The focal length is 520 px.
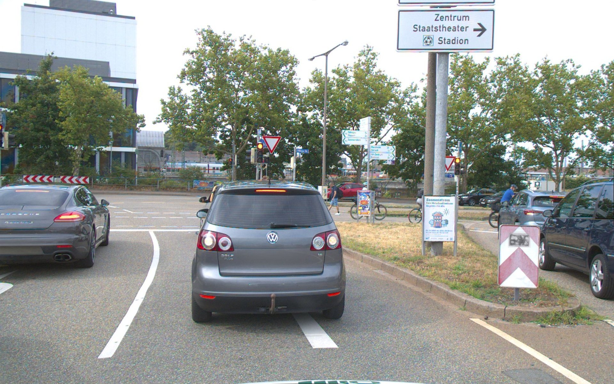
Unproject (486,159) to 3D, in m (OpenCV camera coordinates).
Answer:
(17.88, -2.83, 52.83)

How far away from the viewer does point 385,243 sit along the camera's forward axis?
12201 millimetres

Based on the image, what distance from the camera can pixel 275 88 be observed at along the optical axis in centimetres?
4497

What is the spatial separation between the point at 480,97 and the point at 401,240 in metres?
40.2

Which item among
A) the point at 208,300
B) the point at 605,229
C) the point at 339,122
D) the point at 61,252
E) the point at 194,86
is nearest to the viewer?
the point at 208,300

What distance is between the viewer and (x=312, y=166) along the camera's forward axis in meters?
47.9

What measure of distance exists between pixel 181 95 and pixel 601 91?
42.7 meters

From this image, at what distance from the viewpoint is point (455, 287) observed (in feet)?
23.4

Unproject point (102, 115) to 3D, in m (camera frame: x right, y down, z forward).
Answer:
(-17.51, -5.87, 43.11)

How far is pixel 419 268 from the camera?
8666mm

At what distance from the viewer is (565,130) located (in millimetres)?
52209

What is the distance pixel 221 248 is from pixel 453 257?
588cm

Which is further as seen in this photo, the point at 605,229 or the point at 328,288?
the point at 605,229

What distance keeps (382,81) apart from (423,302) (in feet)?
141

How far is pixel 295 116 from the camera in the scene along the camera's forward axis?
45.5m

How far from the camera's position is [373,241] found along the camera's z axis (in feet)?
41.5

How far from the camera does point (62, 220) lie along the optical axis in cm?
830

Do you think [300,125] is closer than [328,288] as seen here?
No

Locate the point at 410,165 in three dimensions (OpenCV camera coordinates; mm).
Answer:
(9481, -2157, 49724)

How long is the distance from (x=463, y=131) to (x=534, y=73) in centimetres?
1126

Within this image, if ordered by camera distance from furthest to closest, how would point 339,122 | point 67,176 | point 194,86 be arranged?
point 339,122
point 194,86
point 67,176

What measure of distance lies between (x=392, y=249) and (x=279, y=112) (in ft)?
111

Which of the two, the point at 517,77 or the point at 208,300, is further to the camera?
the point at 517,77
